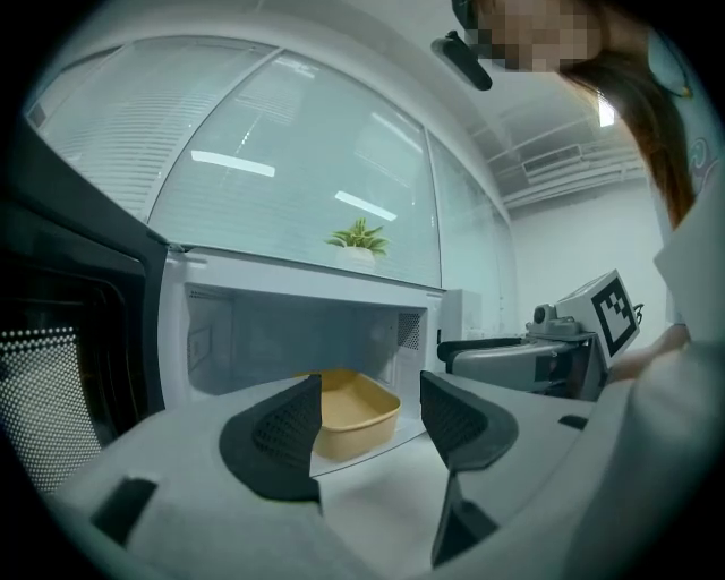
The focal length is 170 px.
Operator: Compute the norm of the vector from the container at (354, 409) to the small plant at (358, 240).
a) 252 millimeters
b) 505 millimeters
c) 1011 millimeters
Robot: a
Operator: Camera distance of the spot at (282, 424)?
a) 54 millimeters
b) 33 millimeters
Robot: a
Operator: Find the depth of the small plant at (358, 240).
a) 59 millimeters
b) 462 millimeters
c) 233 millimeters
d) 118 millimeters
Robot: c
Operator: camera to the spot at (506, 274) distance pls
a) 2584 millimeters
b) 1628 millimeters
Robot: b
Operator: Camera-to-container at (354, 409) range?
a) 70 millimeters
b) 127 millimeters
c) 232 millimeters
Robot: c
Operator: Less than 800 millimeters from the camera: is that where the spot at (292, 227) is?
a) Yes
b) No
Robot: a
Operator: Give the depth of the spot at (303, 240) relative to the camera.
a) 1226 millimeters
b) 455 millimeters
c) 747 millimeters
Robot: b
